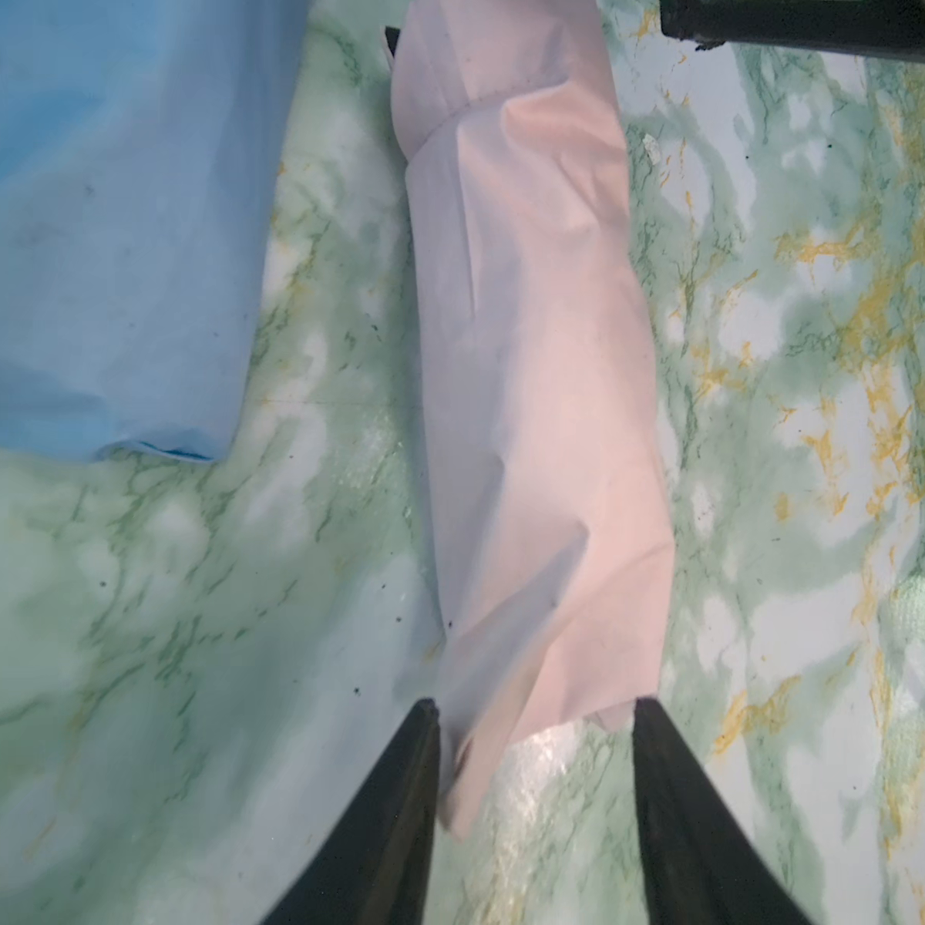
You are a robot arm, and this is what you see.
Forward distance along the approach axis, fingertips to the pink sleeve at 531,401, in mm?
33 mm
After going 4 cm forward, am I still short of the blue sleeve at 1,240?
no
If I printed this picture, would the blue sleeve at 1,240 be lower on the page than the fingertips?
no
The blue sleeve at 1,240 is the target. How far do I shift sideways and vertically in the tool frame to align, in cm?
7.9 cm to the left, then 7.7 cm up
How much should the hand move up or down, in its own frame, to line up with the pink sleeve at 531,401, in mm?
47 mm up
